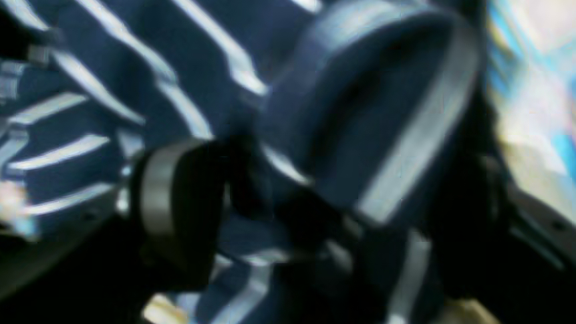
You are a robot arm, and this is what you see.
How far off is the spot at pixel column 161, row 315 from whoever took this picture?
Roughly 7.4 in
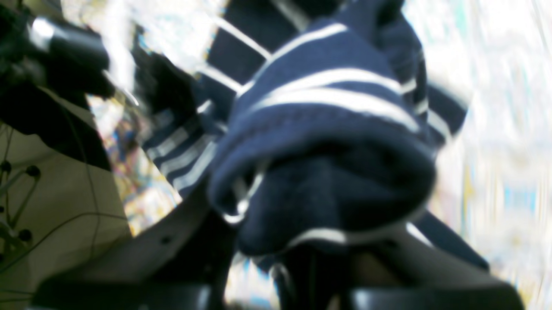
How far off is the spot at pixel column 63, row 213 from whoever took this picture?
Roughly 51.0 in
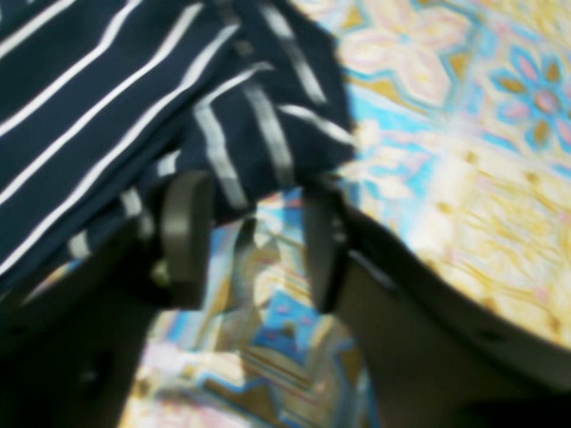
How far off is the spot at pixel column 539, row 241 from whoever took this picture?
Roughly 7.3 in
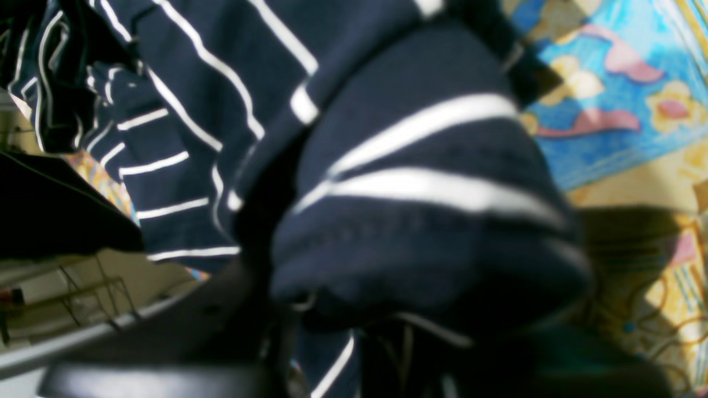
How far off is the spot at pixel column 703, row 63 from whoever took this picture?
Roughly 2.7 in
